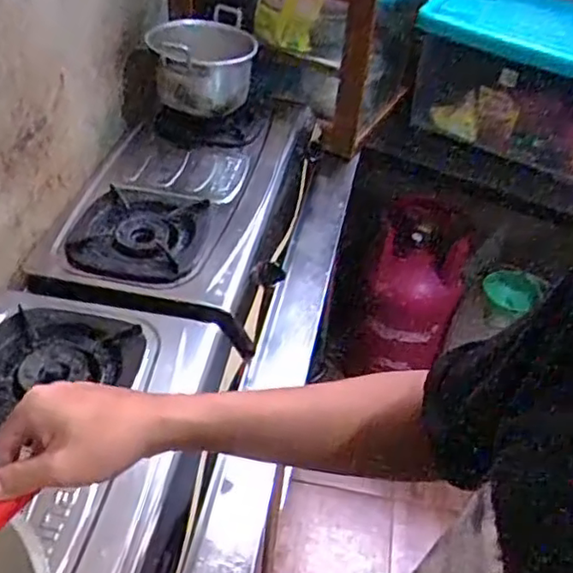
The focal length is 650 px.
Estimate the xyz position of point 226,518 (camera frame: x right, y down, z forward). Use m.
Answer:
(-0.145, 0.562, 1.565)

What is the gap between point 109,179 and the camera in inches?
47.07

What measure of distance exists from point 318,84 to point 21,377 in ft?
3.321

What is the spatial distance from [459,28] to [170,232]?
0.787 m

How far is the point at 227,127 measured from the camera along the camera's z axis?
135.0 centimetres

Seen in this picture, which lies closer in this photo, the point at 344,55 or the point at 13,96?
the point at 13,96

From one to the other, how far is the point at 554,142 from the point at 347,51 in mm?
520

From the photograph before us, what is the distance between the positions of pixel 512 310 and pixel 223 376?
0.981 metres

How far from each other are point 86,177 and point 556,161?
105.8 cm

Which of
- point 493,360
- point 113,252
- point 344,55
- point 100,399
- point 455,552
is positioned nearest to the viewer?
point 455,552

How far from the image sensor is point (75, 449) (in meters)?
0.426

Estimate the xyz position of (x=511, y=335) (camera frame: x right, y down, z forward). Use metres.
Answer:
(0.564, 0.122, 1.621)

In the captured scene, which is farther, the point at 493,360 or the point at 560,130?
the point at 493,360

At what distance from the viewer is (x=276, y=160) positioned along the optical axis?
4.467 feet

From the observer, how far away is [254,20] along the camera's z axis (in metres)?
1.385

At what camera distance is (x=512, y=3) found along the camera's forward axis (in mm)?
1600

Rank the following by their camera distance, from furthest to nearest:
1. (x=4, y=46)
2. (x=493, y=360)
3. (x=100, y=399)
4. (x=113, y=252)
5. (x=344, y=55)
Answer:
(x=493, y=360) → (x=344, y=55) → (x=113, y=252) → (x=4, y=46) → (x=100, y=399)

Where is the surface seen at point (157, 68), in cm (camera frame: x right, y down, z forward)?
(-24.6, -41.5, 125.1)

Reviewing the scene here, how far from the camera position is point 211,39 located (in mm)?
1349

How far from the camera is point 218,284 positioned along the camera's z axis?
1.008 meters

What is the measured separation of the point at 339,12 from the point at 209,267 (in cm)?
68.2

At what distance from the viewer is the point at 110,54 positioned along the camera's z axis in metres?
1.232
